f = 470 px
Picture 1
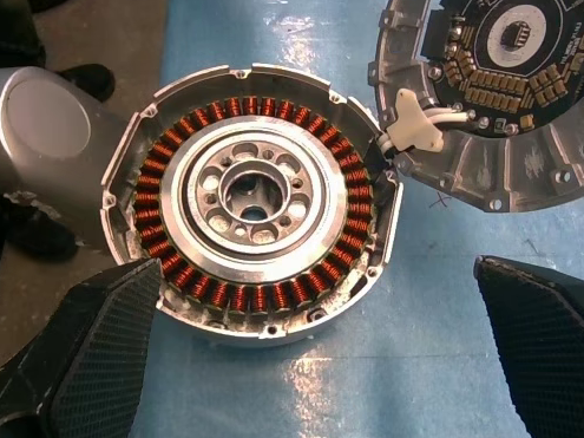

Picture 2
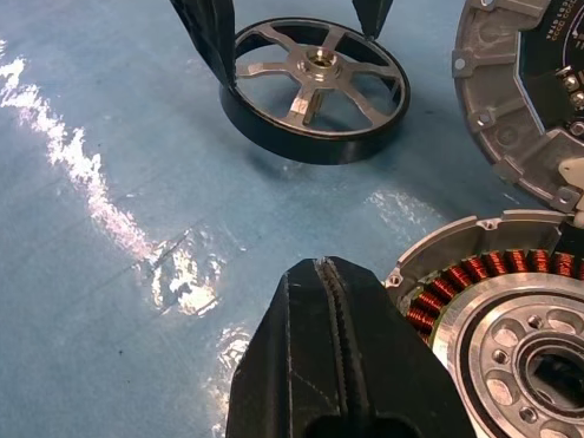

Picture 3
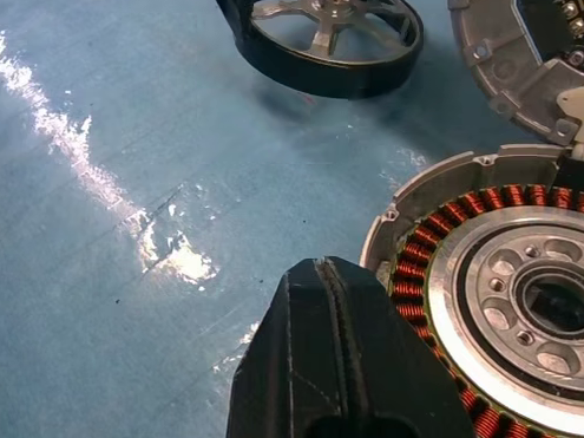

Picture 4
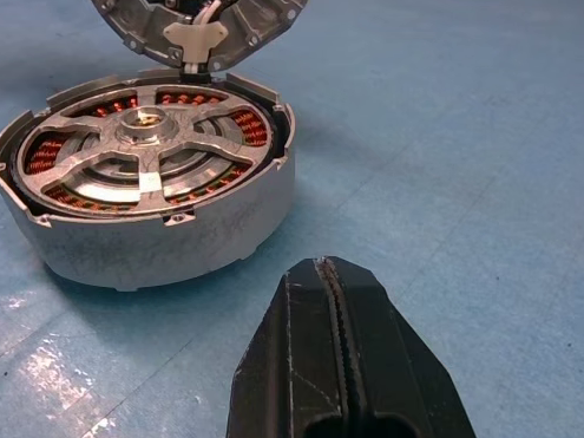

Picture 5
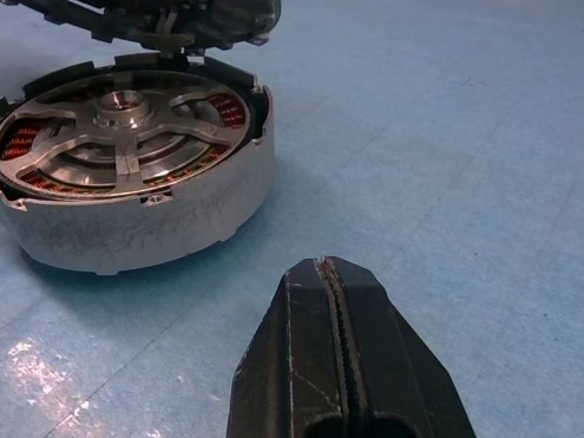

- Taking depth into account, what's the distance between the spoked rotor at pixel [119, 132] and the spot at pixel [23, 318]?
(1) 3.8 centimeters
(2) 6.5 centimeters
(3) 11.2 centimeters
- (2)
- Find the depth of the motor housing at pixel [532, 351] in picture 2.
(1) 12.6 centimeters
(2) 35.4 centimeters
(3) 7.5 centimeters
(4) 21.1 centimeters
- (1)
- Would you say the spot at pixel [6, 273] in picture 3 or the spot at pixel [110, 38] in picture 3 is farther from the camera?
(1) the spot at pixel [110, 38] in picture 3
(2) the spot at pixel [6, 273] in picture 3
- (1)
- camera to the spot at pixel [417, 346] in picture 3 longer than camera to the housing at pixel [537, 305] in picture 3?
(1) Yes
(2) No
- (2)
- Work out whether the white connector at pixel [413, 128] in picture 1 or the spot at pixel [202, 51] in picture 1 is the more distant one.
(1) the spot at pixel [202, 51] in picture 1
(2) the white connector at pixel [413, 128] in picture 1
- (1)
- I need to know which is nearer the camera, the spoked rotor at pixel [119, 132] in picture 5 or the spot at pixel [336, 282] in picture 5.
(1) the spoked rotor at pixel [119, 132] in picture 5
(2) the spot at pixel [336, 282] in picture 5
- (2)
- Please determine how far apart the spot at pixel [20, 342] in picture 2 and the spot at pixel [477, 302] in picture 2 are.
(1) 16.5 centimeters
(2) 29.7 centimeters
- (1)
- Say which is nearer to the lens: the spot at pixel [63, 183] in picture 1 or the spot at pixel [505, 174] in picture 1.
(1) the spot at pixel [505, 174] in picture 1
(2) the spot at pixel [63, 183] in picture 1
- (1)
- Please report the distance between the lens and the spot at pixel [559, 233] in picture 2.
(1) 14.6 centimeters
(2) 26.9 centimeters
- (1)
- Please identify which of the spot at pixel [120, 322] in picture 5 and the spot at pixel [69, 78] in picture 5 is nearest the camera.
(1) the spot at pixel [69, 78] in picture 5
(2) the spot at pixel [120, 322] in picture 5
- (2)
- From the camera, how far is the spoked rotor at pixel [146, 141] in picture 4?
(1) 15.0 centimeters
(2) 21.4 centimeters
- (1)
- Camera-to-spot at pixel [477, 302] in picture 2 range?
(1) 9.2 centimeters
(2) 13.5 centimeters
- (2)
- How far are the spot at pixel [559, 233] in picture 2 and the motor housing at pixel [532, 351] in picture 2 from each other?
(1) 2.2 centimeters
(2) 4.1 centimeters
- (2)
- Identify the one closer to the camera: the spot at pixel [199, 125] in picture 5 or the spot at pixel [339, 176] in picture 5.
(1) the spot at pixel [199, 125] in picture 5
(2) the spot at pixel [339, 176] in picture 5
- (1)
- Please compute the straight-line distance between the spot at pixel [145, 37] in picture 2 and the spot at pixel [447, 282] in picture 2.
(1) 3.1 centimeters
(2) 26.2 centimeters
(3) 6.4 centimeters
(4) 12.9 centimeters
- (2)
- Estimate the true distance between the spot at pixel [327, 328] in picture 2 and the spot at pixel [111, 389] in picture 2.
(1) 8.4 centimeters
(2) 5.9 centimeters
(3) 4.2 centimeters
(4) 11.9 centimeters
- (4)
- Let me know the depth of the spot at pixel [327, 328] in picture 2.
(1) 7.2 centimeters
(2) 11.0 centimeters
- (1)
